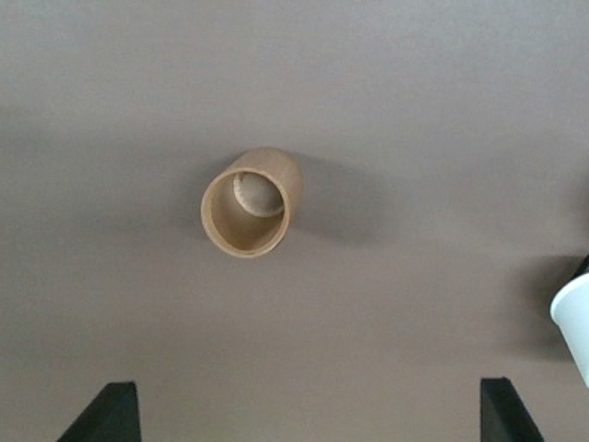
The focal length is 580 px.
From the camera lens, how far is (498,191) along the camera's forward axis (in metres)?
0.610

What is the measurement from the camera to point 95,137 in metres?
0.645

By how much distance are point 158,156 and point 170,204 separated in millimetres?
55

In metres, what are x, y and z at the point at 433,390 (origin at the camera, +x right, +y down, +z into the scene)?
(0.165, 0.199, 0.686)

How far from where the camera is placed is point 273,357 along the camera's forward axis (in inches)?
27.44

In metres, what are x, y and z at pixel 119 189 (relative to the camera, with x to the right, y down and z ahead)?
(-0.192, -0.036, 0.659)

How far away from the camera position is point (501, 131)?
23.26 inches

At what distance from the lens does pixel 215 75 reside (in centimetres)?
61.0

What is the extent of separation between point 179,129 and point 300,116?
132 mm

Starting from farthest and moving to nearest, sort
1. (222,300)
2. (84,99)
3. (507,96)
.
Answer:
(222,300) → (84,99) → (507,96)

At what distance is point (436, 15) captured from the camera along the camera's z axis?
0.566 m

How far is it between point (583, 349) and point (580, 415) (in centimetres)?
22.1

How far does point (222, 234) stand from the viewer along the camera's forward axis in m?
0.536

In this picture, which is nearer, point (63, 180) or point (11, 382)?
point (63, 180)

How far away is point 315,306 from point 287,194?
0.622 ft

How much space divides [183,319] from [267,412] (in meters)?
0.152

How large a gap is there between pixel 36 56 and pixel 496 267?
1.794 ft

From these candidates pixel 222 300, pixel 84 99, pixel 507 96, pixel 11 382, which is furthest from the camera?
pixel 11 382

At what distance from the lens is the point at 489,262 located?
63.4 centimetres

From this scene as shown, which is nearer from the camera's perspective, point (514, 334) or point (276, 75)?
point (276, 75)

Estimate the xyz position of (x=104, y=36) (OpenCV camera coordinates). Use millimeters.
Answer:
(-198, -193, 612)

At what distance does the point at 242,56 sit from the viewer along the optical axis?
23.66 inches

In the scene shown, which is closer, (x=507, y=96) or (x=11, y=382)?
(x=507, y=96)
